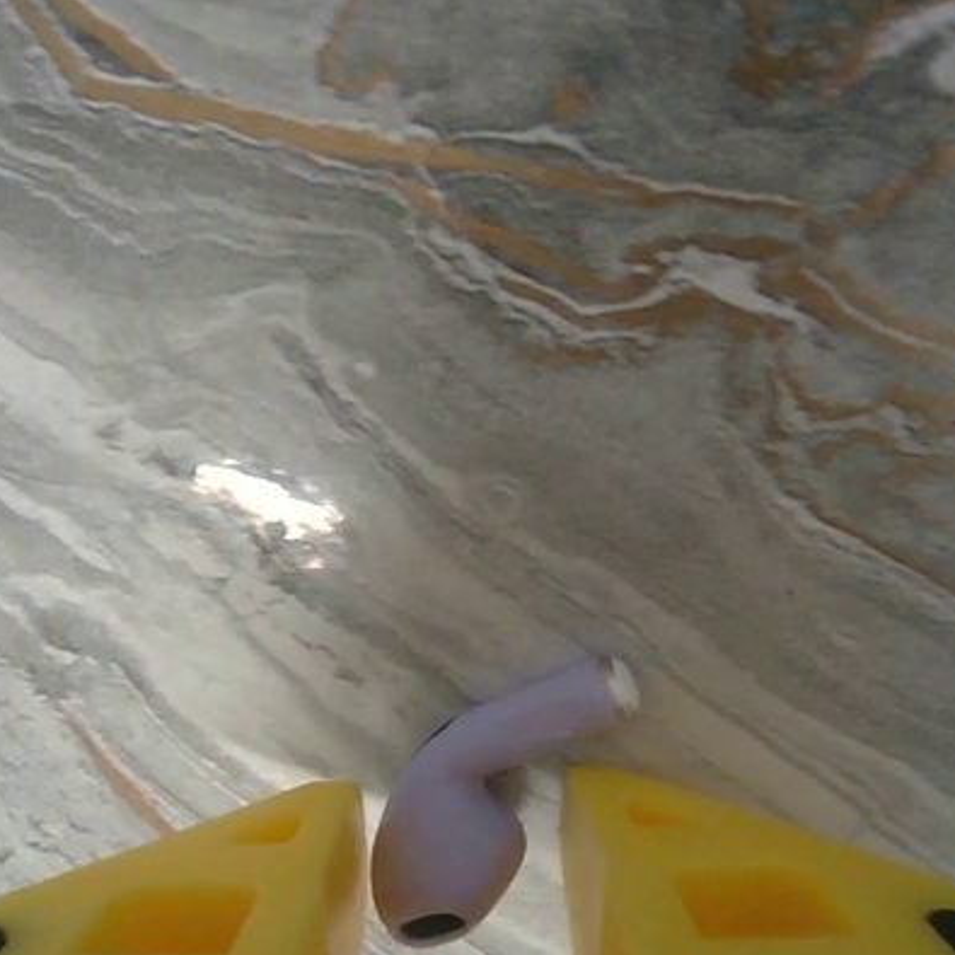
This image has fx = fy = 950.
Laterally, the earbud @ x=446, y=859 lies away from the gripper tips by 0.002 m to the left.
